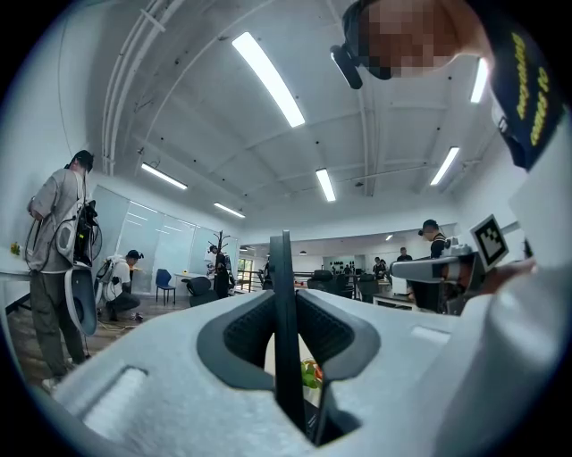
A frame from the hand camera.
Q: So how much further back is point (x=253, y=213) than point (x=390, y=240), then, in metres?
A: 1.7 metres
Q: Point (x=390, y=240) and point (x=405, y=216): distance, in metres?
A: 1.3 metres
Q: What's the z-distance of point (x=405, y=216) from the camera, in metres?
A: 3.2 metres
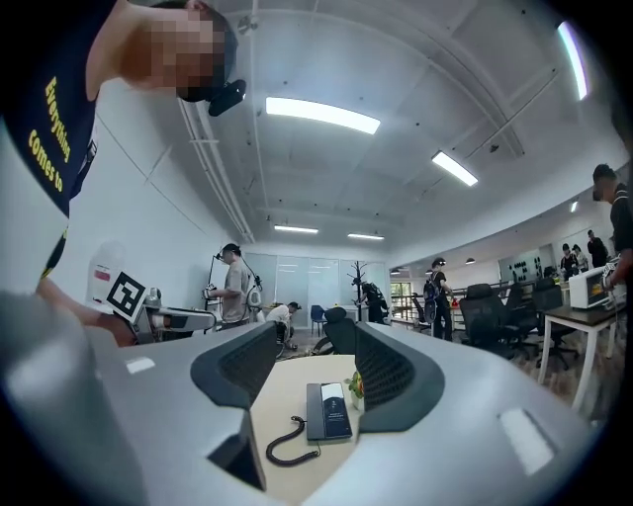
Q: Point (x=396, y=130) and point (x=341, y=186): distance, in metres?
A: 1.8 metres
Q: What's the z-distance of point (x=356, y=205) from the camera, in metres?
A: 4.3 metres
